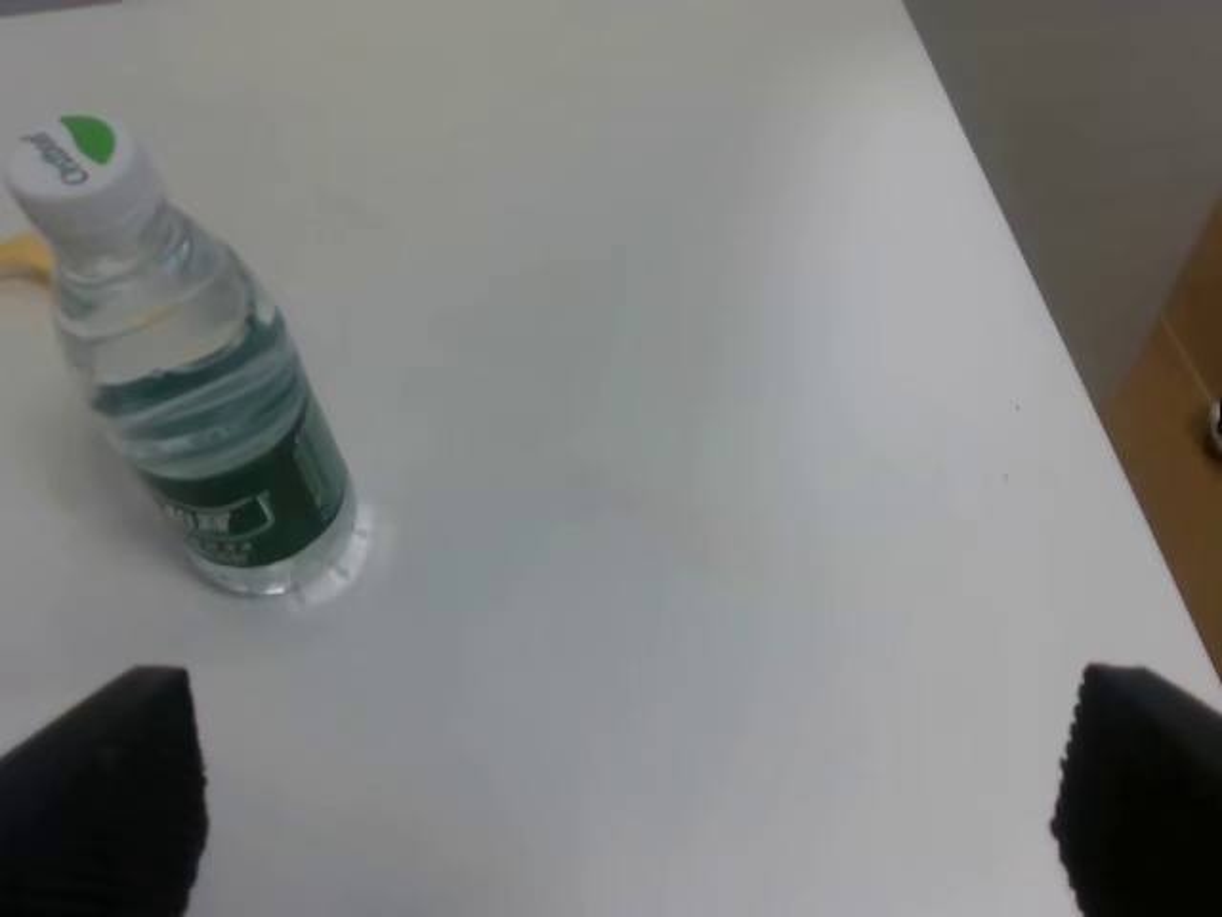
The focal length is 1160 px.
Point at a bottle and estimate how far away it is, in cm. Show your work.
Location: (176, 344)
Edge pixels: (91, 402), (273, 301)
Size in the image = sqrt((273 - 91)**2 + (402 - 301)**2) = 208 px
True size ~ 5.6 cm
Depth = focal length * true size / size in the image = 1160 * 5.6 / 208 = 31.2 cm
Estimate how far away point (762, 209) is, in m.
0.515
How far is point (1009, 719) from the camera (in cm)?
38.1
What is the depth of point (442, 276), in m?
0.496
